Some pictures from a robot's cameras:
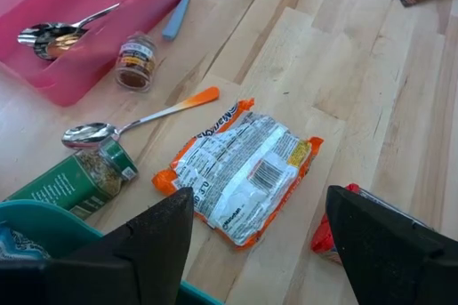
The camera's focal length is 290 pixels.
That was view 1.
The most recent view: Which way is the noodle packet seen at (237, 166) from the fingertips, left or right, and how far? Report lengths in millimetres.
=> 9 left
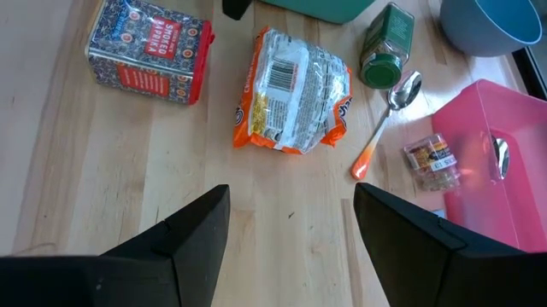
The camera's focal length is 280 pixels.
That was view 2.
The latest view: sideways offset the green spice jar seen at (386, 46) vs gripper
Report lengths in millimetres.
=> 119 right
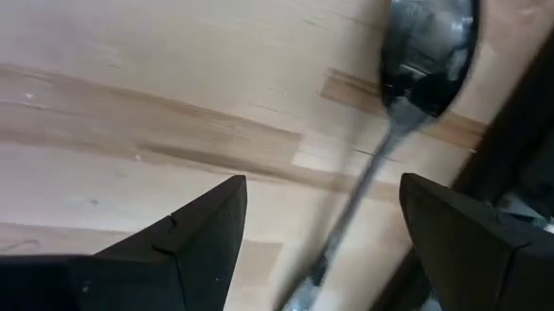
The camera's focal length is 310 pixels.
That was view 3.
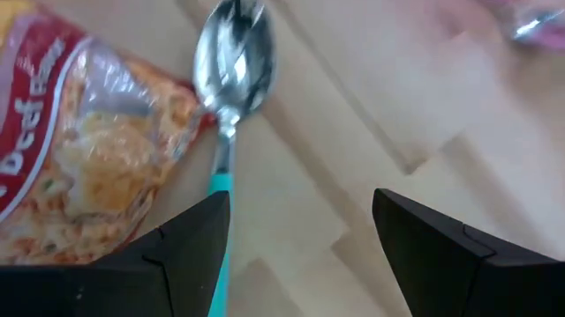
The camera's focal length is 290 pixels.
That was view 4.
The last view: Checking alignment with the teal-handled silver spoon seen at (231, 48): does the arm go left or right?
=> left
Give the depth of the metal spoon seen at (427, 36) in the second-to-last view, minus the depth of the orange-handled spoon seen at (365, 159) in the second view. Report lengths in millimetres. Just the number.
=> -182
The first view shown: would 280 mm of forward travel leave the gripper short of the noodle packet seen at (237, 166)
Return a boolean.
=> false
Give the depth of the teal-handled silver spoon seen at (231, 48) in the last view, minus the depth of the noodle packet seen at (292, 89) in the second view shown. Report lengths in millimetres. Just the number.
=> -124
